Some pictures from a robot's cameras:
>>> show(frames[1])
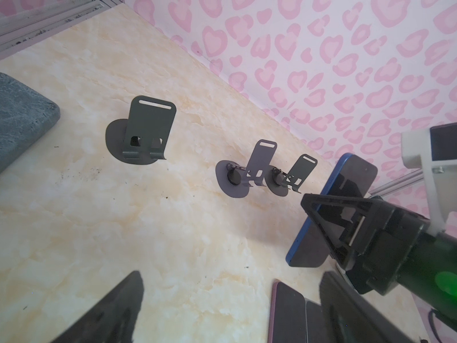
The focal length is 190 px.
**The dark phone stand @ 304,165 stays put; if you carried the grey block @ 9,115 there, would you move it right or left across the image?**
right

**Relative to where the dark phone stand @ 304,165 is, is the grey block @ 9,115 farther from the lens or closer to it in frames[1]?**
closer

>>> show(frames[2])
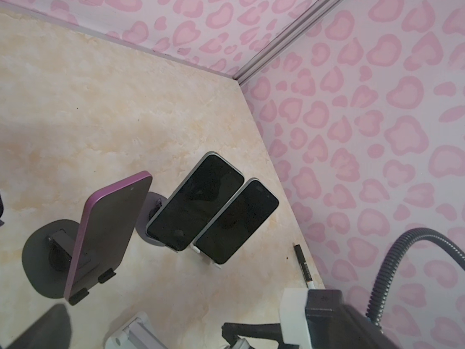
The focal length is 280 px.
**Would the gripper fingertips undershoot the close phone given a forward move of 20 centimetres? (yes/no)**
Yes.

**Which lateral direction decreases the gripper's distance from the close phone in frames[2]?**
right

